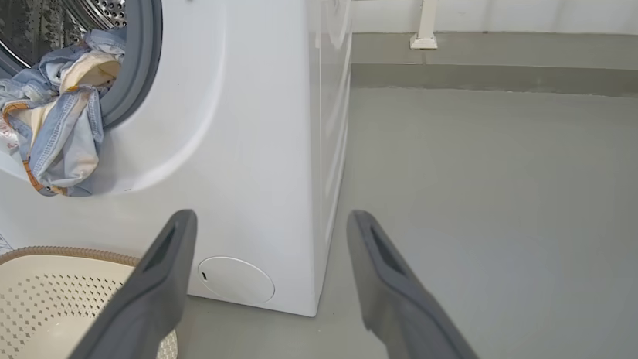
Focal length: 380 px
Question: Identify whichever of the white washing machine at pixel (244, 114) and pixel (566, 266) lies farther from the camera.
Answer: Pixel (566, 266).

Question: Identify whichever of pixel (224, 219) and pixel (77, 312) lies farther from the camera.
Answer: Pixel (77, 312).

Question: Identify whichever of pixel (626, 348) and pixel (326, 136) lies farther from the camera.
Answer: Pixel (626, 348).

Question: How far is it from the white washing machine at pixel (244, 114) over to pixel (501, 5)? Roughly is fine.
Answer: 36 inches.

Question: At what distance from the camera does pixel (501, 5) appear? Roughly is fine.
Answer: 39 inches.

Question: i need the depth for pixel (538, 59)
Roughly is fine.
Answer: 36 inches.

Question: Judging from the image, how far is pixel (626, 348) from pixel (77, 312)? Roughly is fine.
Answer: 27 inches.

